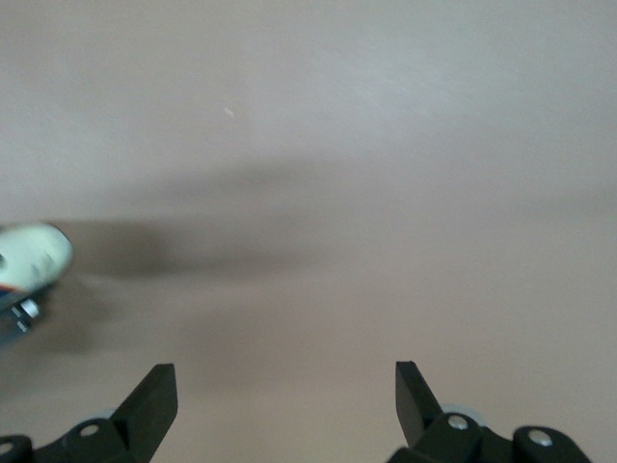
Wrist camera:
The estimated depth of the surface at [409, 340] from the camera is 0.505 m.
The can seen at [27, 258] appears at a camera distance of 0.402 m.
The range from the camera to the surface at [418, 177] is 0.447 m.
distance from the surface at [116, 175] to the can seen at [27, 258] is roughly 0.132 m
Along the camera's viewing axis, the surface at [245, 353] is 0.514 m out.
